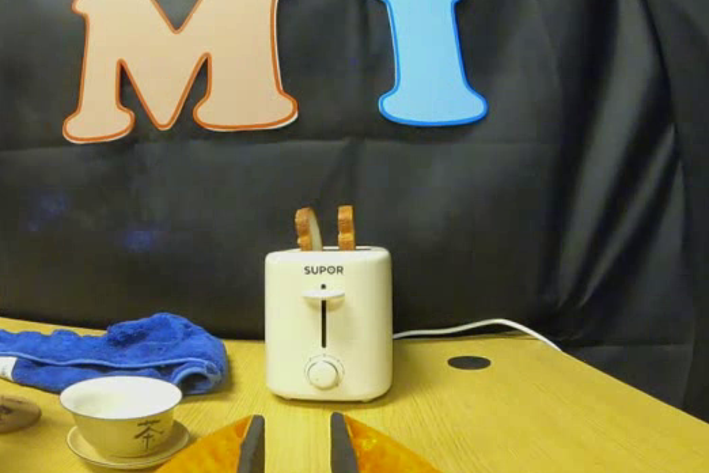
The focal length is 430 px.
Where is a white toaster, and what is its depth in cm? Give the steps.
Pixel: (329, 286)
Opposite edges: (265, 324), (391, 324)
Apparent size = 391 - 265 = 126 px
Actual size ≈ 12.6 cm
Depth = focal length * actual size / apparent size = 430 * 12.6 / 126 = 43.0 cm
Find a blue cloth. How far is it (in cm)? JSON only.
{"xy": [159, 347], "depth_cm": 46.9}
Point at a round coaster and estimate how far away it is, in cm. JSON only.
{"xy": [3, 415], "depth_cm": 29.9}
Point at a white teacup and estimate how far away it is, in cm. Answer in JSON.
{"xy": [122, 405], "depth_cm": 29.0}
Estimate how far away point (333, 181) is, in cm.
63.2
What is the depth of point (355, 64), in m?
0.61
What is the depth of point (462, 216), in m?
0.61
